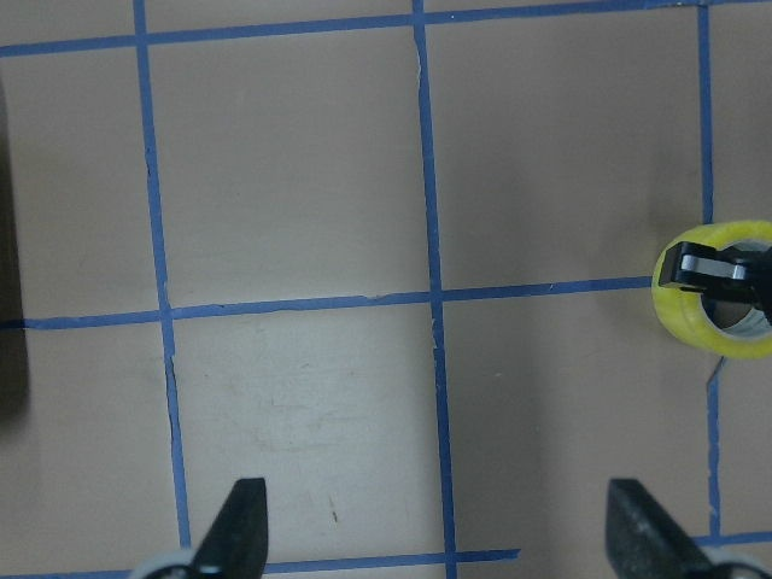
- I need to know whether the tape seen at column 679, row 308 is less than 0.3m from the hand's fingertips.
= No.
